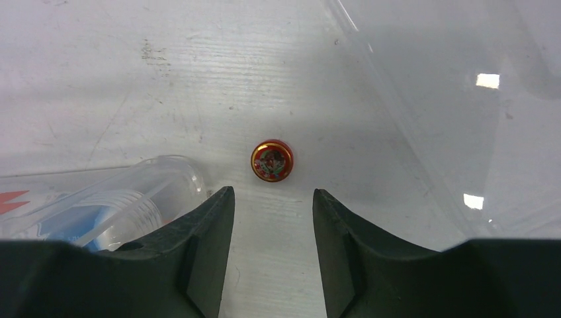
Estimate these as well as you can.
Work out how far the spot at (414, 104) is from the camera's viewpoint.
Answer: 16.2 cm
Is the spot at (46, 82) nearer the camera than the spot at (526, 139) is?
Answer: nope
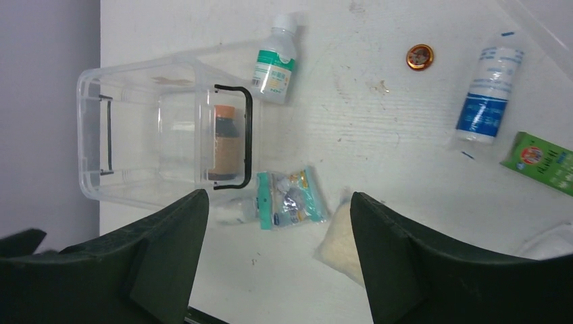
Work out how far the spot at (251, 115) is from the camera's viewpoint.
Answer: 31.0 cm
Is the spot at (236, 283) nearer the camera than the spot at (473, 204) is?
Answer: nope
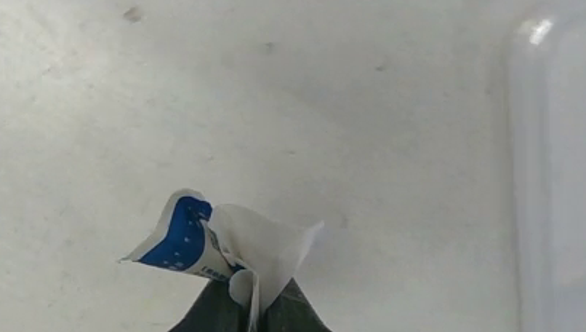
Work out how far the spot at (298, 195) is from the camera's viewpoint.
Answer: 22.6 cm
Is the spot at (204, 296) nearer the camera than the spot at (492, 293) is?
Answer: yep
